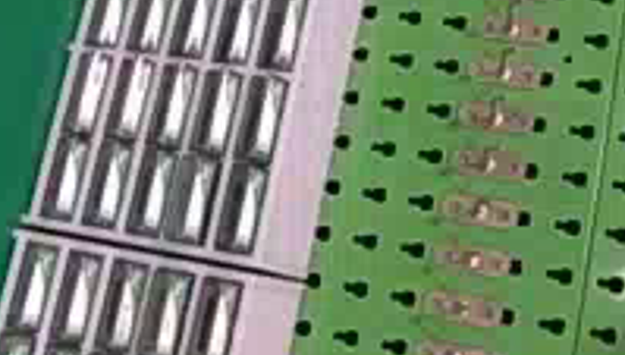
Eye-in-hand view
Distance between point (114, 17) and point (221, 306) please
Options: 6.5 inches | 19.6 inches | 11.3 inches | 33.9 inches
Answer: 11.3 inches
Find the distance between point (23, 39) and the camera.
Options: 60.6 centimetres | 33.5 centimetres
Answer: 60.6 centimetres
